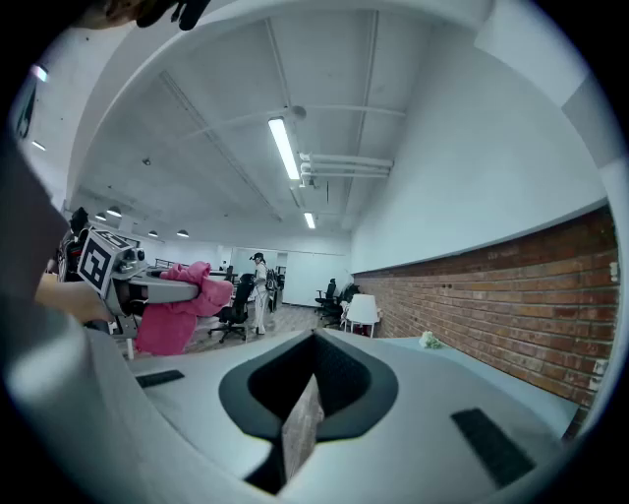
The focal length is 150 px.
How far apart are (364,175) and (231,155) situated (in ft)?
8.140

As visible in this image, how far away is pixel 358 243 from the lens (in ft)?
13.408

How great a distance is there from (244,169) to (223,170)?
1.639ft

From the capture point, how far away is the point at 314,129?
1.762 metres

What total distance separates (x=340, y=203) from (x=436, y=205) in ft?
10.152

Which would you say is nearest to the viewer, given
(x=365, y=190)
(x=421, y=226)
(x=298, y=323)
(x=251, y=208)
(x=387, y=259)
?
(x=421, y=226)

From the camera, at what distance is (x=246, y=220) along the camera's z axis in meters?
5.648

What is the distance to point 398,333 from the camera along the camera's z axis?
4.981 ft

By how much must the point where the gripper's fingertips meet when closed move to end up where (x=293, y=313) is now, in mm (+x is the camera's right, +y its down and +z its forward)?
(-626, 1875, 4137)

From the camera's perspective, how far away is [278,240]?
5.567 metres

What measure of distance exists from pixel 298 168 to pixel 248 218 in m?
4.304

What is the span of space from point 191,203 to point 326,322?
591.1cm

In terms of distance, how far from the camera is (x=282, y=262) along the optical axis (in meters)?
5.676

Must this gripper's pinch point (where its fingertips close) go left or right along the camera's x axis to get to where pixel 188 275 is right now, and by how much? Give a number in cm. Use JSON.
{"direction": "left", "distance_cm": 18.9}

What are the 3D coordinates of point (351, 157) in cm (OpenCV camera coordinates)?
(47.6, -119.2, 168.4)

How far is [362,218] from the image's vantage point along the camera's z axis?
11.966ft

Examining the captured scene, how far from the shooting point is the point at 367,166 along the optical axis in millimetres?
1856

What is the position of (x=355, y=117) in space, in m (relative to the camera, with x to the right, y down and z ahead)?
(0.530, -1.707, 1.493)

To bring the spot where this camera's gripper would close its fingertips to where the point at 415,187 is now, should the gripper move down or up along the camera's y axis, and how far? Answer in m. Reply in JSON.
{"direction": "up", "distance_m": 0.654}

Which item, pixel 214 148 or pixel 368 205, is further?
pixel 368 205

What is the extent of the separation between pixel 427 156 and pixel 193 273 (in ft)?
5.263

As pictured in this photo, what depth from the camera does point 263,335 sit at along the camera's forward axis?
245.8 cm

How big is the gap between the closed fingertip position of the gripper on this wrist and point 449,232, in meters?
1.140

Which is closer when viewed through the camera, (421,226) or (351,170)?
(421,226)

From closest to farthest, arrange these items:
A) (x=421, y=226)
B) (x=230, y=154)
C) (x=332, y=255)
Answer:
(x=421, y=226) → (x=230, y=154) → (x=332, y=255)

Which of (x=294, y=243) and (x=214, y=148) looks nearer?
(x=214, y=148)

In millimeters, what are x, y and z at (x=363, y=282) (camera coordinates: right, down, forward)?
(1267, 833, 3673)
